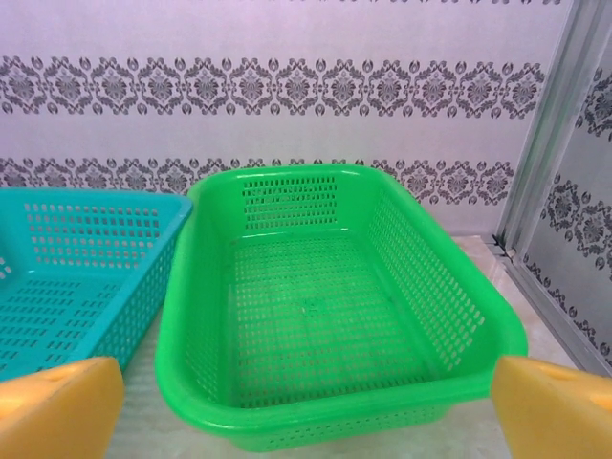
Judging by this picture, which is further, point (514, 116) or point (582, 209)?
point (514, 116)

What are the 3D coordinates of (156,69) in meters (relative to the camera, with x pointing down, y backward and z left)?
(-0.209, -0.475, 0.191)

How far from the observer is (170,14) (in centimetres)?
44.4

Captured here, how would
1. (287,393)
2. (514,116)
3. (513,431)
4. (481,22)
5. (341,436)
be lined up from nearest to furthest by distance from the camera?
(513,431) → (341,436) → (287,393) → (481,22) → (514,116)

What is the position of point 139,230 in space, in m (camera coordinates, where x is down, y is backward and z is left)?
(-0.003, -0.445, 0.198)

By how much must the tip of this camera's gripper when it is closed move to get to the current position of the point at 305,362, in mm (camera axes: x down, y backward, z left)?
(89, -267, 1)

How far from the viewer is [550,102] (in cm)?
48.6

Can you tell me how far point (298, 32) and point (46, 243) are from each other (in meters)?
0.41

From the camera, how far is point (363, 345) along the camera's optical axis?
0.38 metres

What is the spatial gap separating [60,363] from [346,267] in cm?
32.6

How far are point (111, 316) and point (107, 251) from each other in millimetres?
219

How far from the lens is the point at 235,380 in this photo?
0.34 m

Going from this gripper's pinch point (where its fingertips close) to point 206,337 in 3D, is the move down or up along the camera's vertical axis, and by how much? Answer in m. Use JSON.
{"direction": "down", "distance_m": 0.055}

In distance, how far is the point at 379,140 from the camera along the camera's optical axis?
0.53 m

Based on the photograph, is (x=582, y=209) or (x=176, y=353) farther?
(x=582, y=209)

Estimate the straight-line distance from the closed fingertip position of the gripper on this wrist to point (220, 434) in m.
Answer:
0.15

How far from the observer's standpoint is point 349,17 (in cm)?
44.8

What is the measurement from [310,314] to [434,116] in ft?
1.04

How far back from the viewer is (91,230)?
45.1 cm

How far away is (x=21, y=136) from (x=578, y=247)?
75.6 centimetres

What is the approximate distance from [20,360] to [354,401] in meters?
0.33

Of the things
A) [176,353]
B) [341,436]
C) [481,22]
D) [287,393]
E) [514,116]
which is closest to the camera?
[176,353]

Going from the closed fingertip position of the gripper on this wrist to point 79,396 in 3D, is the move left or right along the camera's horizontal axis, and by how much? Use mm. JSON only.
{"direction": "left", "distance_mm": 48}

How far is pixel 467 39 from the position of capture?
1.511ft

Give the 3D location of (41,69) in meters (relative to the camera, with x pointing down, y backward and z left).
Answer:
(-0.209, -0.473, 0.336)

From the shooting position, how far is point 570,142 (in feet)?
1.59

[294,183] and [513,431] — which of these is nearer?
[513,431]
